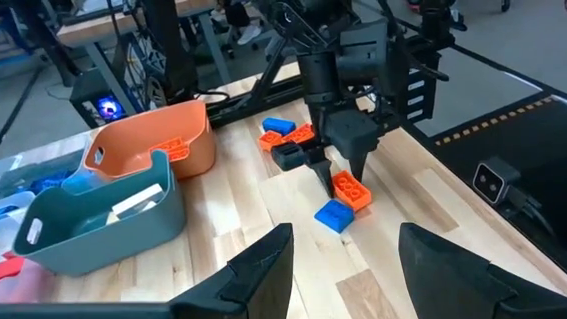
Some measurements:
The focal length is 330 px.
<question>Looking at the blue block at (336,215), how wide is it?
(a) 22 millimeters
(b) 12 millimeters
(c) 43 millimeters
(d) 6 millimeters</question>
<answer>(c)</answer>
<question>depth of the teal tray at (78,245)
(a) 412 millimeters
(b) 243 millimeters</question>
<answer>(a)</answer>
<question>From where this photo was taken, how far away is the orange block at (351,191)?
(a) 225 millimeters
(b) 468 millimeters</question>
<answer>(b)</answer>
<question>Estimate the distance between the camera and the blue block at (336,215).
(a) 445 millimeters
(b) 225 millimeters</question>
<answer>(a)</answer>
